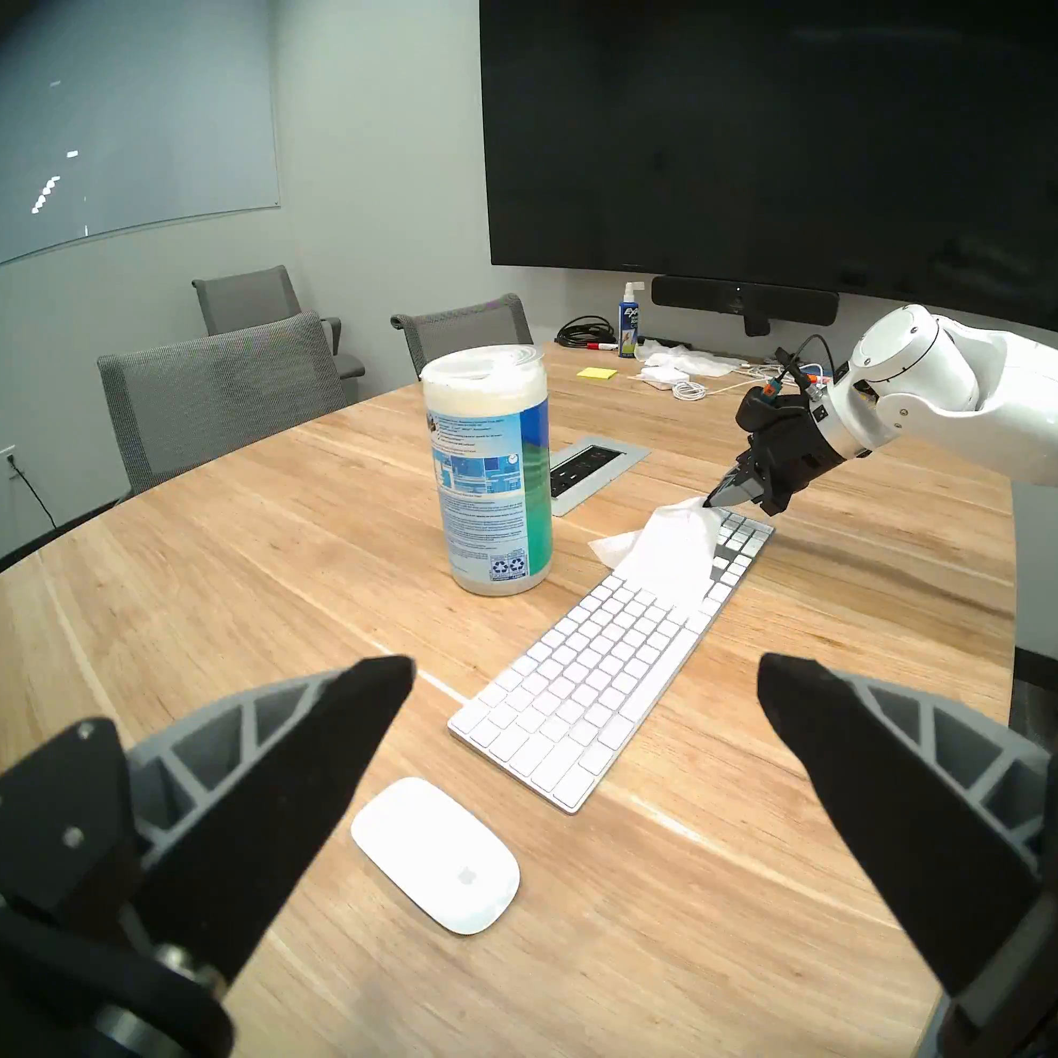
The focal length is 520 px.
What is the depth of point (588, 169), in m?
1.274
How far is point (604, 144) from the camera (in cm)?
122.1
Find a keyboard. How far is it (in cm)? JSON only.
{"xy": [567, 707], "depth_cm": 38.3}
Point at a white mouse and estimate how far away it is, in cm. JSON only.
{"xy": [430, 846], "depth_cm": 28.3}
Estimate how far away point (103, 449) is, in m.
1.834
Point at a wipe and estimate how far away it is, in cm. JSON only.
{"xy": [662, 560], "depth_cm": 54.6}
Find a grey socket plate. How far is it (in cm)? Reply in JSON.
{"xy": [633, 453], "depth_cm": 81.0}
